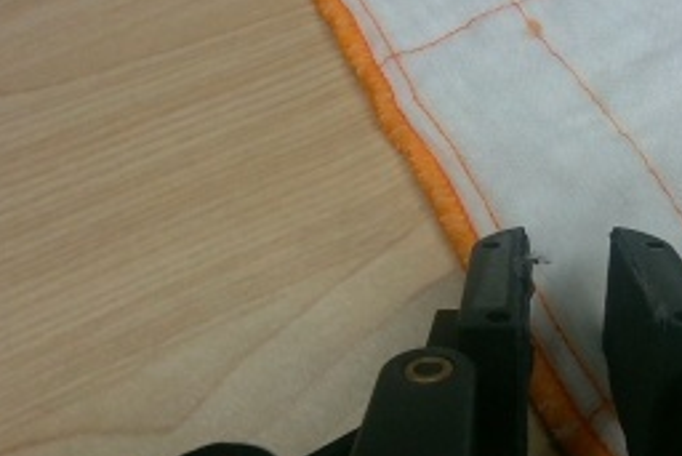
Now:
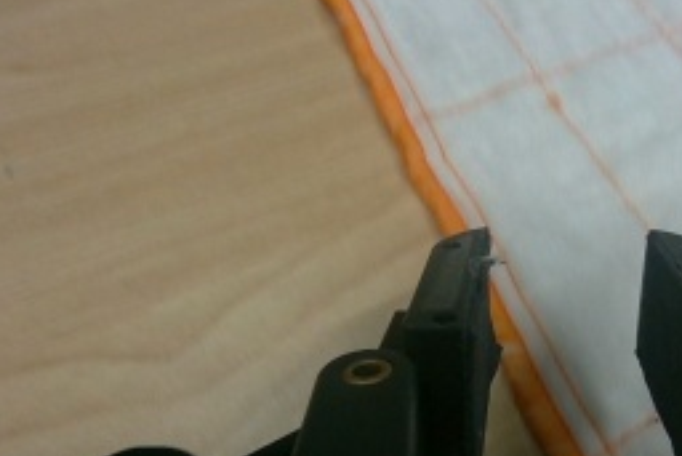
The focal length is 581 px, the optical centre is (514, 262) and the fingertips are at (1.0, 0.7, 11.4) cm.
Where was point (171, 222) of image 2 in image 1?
[164, 262]
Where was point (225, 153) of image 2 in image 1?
[219, 173]
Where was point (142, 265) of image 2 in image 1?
[134, 317]
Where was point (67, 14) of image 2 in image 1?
[44, 25]
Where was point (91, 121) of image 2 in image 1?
[72, 147]
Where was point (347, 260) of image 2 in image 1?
[363, 295]
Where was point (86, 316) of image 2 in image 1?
[74, 382]
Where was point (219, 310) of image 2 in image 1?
[222, 367]
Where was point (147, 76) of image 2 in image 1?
[131, 89]
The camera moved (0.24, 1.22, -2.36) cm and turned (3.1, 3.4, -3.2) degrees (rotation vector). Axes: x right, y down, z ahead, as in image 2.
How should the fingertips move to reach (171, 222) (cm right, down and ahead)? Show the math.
In image 1: (164, 262)
Lens distortion: small
Corrected for the turn = (164, 262) rotated by (-3.1, -3.4, 3.2) degrees = (115, 273)
Parallax in x = 115 - 171 = -56 px
Pixels from centre = 115 - 514 = -399 px
Depth = (focal length × move right - pixels from centre × move ahead) / parallax = (581 × 0.24 - (-399) × (-2.36)) / (-56) = (139.44 - 941.64) / (-56) = -802.2 / (-56) = 14.3 cm
Right of the camera = (x - centre x) × depth / focal length = (171 - 514) × 14.3 / 581 = -8.4 cm
Down from the camera = (y - centre y) × depth / focal length = (222 - 262) × 14.3 / 581 = -1.0 cm
Offset = (right, down, depth) - fingertips = (-8.4, -1.0, 14.3) - (1.0, 0.7, 11.4) = (-9.4, -1.7, 2.9) cm
Is that point where the fingertips would close? no
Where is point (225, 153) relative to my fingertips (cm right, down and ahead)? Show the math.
In image 1: (219, 173)
Lens distortion: small
Corrected for the turn = (219, 173) rotated by (-3.1, -3.4, 3.2) degrees = (182, 185)
Parallax in x = 182 - 225 = -43 px
Pixels from centre = 182 - 514 = -332 px
Depth = (focal length × move right - pixels from centre × move ahead) / parallax = (581 × 0.24 - (-332) × (-2.36)) / (-43) = (139.44 - 783.52) / (-43) = -644.08 / (-43) = 15.0 cm
Right of the camera = (x - centre x) × depth / focal length = (225 - 514) × 15.0 / 581 = -7.5 cm
Down from the camera = (y - centre y) × depth / focal length = (153 - 262) × 15.0 / 581 = -2.8 cm
Offset = (right, down, depth) - fingertips = (-7.5, -2.8, 15.0) - (1.0, 0.7, 11.4) = (-8.5, -3.5, 3.6) cm
Is that point where the fingertips would close? no
